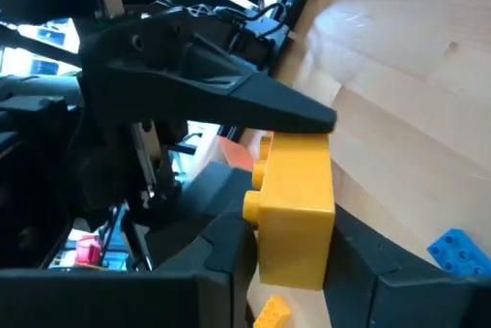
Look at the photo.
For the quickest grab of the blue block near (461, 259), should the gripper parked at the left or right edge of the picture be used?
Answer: right
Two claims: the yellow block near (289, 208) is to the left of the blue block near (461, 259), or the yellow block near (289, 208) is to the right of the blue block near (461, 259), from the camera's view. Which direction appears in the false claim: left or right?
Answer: right
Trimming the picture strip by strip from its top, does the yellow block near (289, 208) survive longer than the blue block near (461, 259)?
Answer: no
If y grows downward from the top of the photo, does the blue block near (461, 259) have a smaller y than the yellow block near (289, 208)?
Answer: no
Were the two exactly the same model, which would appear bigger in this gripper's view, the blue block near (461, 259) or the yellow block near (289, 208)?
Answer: the yellow block
